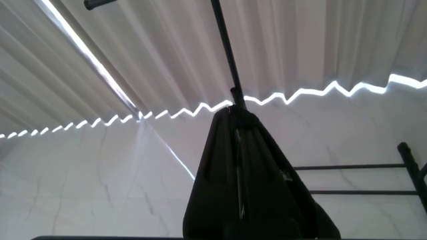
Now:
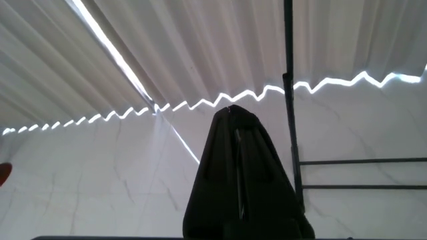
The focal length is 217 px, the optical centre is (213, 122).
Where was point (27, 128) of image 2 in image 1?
[17, 134]
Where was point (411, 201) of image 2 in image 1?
[368, 206]
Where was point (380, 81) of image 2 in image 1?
[349, 91]
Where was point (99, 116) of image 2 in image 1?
[86, 122]
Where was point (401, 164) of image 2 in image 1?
[362, 171]
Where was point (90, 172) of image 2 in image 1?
[74, 177]
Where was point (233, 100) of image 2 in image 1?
[212, 110]
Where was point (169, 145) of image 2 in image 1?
[149, 151]
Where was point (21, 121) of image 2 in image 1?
[10, 127]
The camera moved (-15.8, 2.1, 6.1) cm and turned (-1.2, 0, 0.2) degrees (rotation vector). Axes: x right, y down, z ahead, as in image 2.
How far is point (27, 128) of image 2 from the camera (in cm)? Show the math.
Match in image 1: (17, 134)
Lens distortion: too large to triangulate
Estimated depth ≈ 224.1 cm
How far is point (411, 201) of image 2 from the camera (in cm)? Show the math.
Match in image 1: (368, 206)
Lens distortion: small
With the camera's turn undone = (368, 206) rotated by (1.2, 0, -0.2) degrees = (367, 200)
Shift in x = 367 - 411 = -44 px
Pixels from centre = 367 - 213 = 154 px
Depth = (focal length * move right - pixels from centre * move ahead) / shift = (217 * (-15.8) - 154 * 6.1) / (-44) = (-3428.6 - 939.4) / (-44) = -4368 / (-44) = 99.3 cm
